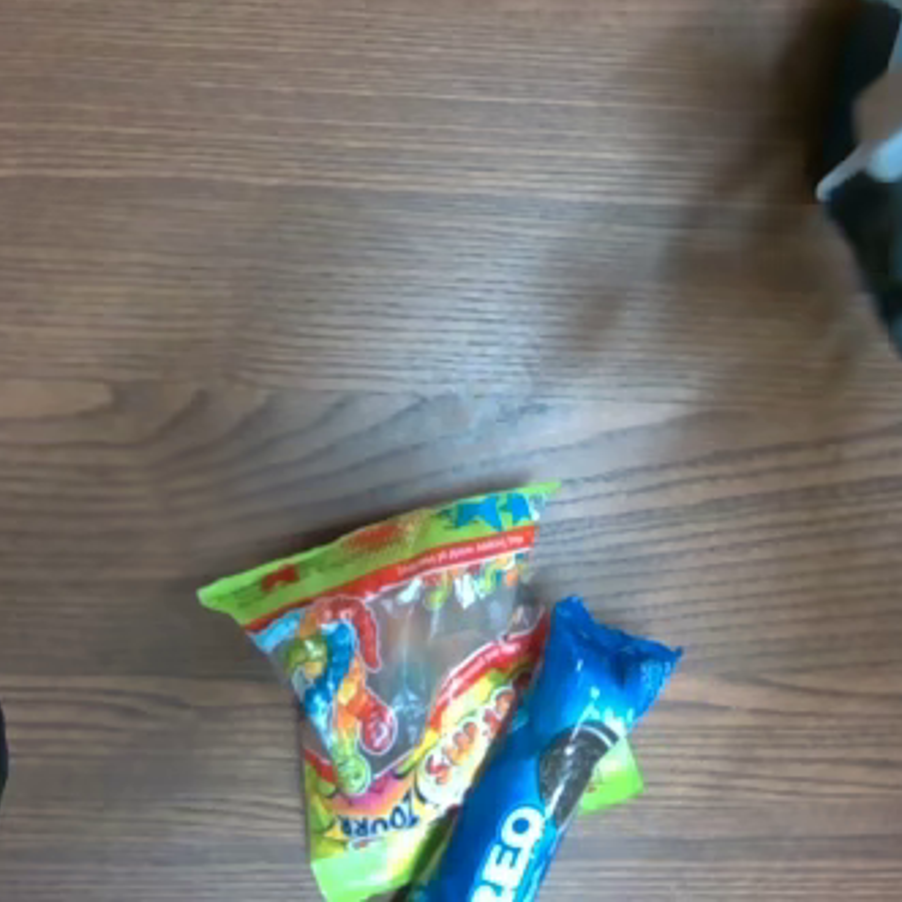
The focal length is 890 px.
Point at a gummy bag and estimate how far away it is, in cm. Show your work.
Position in the image: (393, 619)
Endpoints: (371, 526), (465, 787)
Size in the image = sqrt((465 - 371)**2 + (787 - 526)**2) = 277 px
True size ~ 11.2 cm
Distance from the camera = focal length * true size / size in the image = 890 * 11.2 / 277 = 36.0 cm
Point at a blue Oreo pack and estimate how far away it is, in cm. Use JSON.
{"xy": [606, 669], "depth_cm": 34.2}
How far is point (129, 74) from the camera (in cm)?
38.0
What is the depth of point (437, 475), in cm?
38.9
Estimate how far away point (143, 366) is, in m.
0.377
